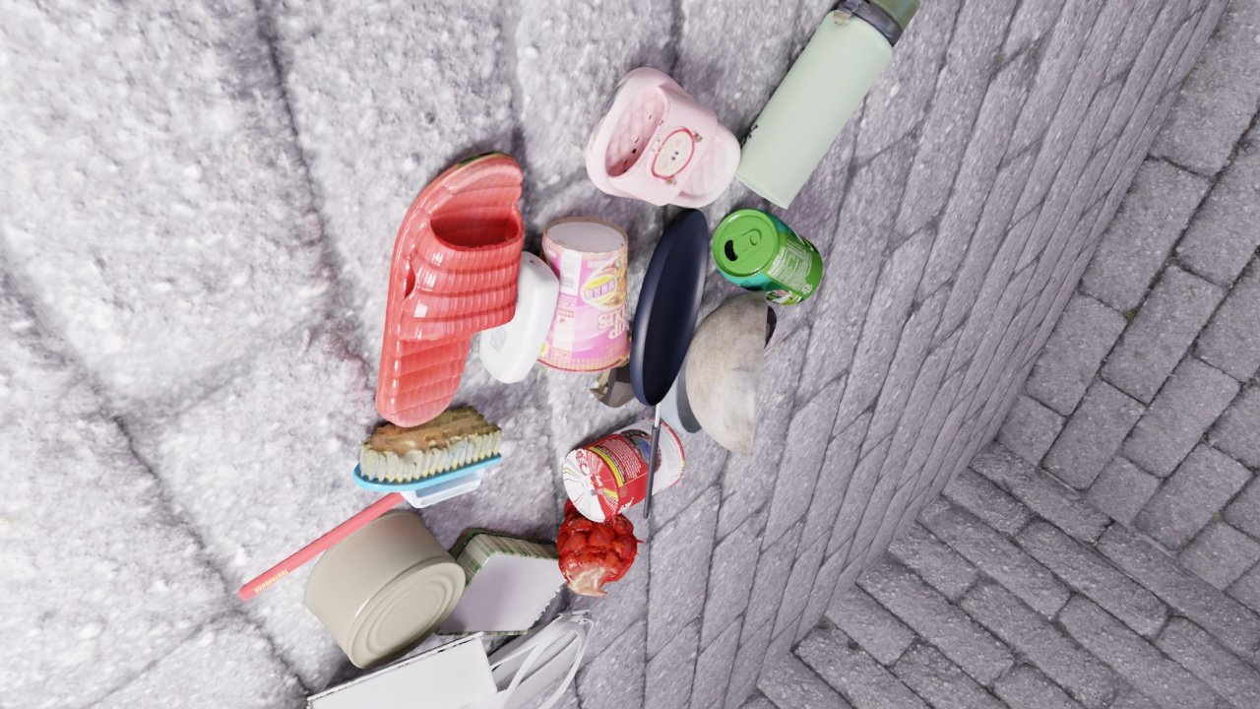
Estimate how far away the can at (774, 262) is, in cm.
99.8
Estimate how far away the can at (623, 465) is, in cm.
104.0
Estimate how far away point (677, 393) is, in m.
1.03
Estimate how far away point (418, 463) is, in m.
0.75
